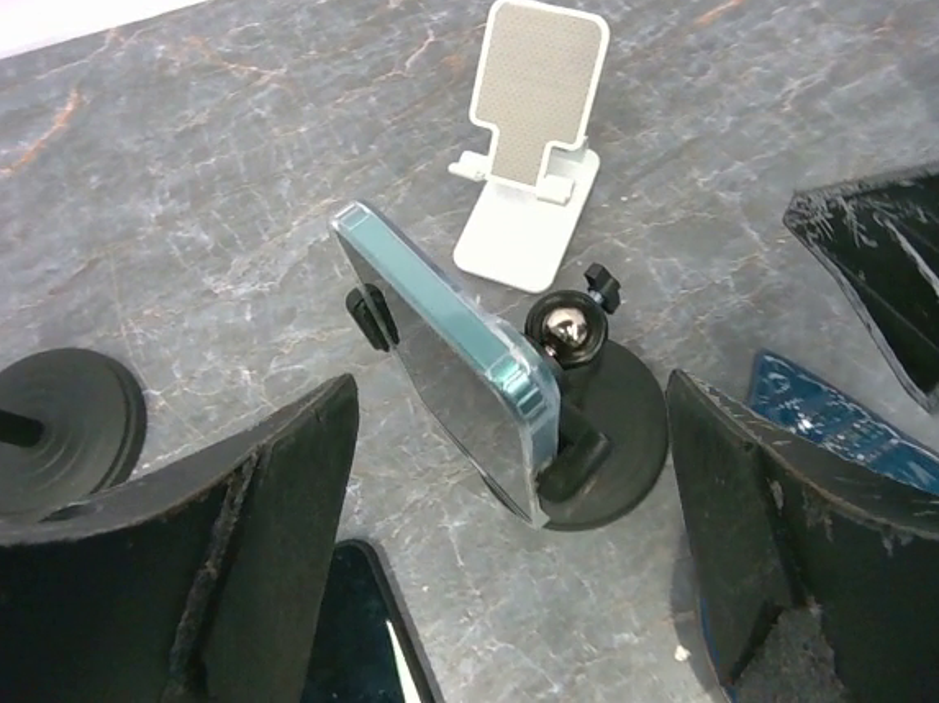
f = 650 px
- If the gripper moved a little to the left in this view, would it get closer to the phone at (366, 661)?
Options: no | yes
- yes
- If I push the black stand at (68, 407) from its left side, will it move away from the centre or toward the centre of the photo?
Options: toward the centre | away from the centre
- toward the centre
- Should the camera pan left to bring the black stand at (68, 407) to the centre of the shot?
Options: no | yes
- yes
